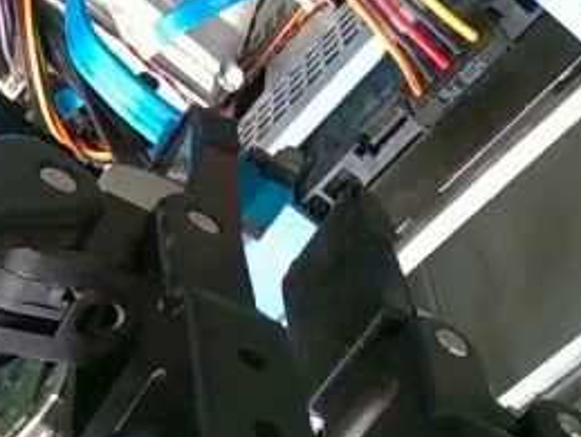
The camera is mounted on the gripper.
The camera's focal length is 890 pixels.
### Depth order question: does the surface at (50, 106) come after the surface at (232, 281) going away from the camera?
yes

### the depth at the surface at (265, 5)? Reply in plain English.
Along the camera's viewing axis, the surface at (265, 5) is 29.0 cm out.

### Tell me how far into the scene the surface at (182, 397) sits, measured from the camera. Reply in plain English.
The camera depth at the surface at (182, 397) is 8.2 cm.

